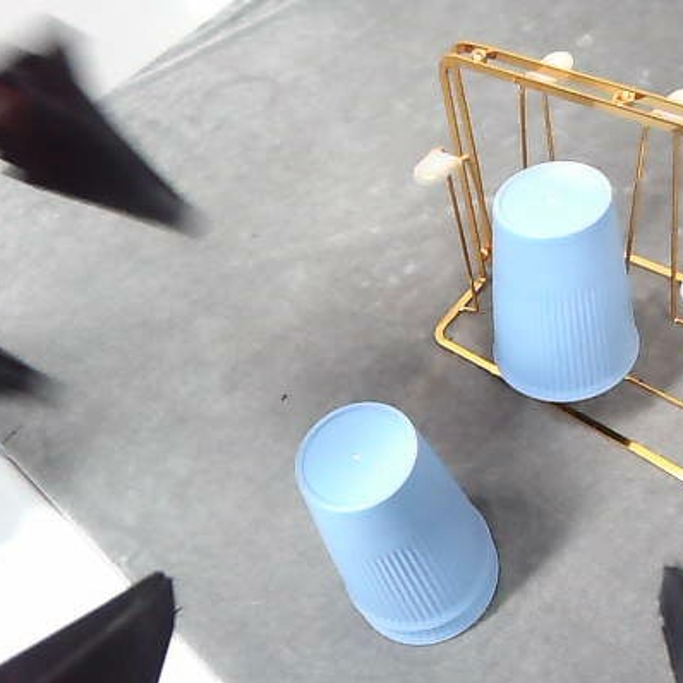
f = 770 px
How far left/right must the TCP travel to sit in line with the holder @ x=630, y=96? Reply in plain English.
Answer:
97 mm to the right, roughly.
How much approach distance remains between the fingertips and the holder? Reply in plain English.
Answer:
Roughly 279 mm.
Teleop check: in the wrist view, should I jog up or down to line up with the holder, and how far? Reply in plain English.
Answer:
Just 77 mm up.
